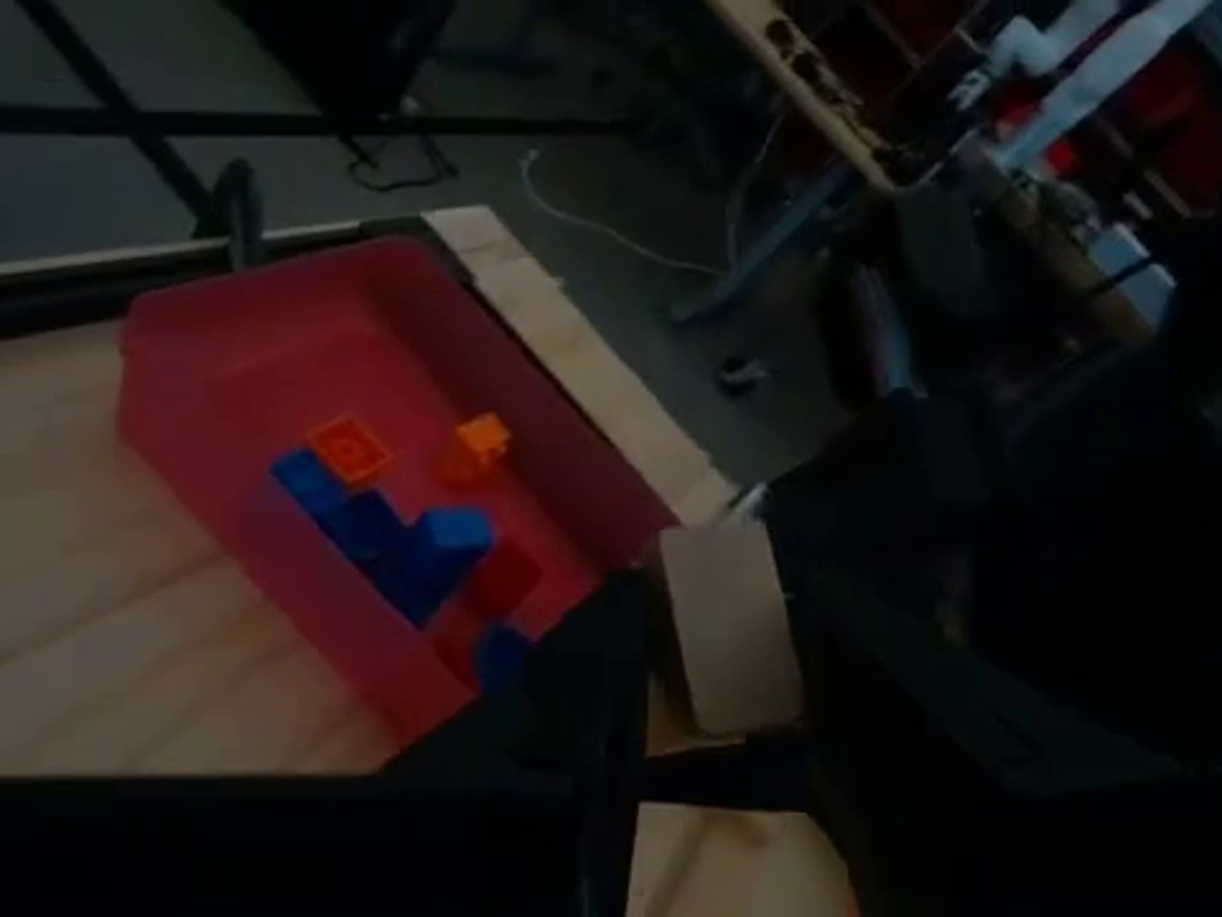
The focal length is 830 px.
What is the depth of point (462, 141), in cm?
254.1
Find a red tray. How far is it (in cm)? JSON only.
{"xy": [283, 370], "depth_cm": 44.3}
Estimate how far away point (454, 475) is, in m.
0.467
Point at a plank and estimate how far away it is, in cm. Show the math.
Position in the image: (719, 599)
Endpoints: (708, 522), (755, 730)
Apparent span = √((755 - 708)² + (730 - 522)²) = 213 px
Actual span ≈ 2.5 cm
Distance = focal length · actual span / apparent span = 830 · 2.5 / 213 = 9.7 cm
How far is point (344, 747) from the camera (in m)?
0.347
